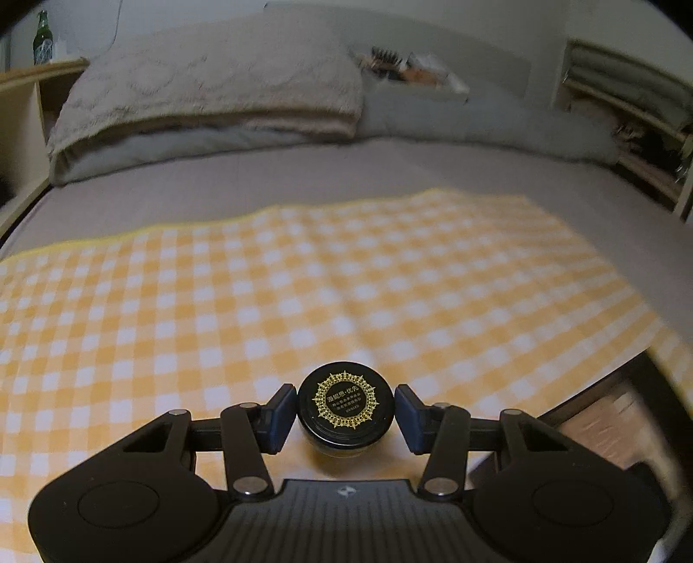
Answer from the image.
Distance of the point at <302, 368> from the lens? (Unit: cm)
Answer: Looks like 25.0 centimeters.
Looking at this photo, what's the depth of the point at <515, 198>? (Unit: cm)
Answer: About 56.0 centimeters.
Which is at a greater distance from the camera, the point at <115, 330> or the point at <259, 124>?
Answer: The point at <259, 124> is further.
